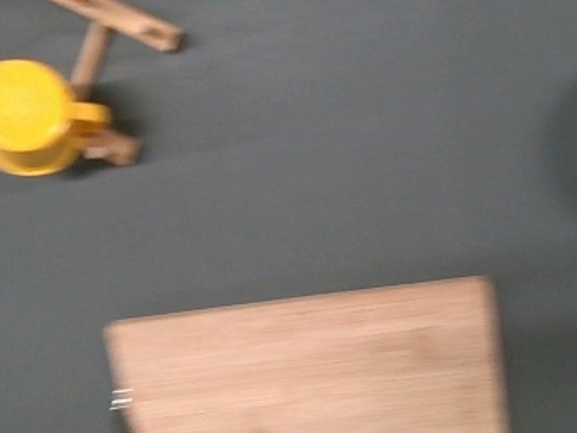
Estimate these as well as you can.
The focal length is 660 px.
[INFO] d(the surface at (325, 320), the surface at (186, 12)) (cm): 28.1
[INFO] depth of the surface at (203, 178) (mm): 566
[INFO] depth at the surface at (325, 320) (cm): 55.8
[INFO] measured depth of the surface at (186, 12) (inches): 21.5
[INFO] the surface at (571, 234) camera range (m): 0.532
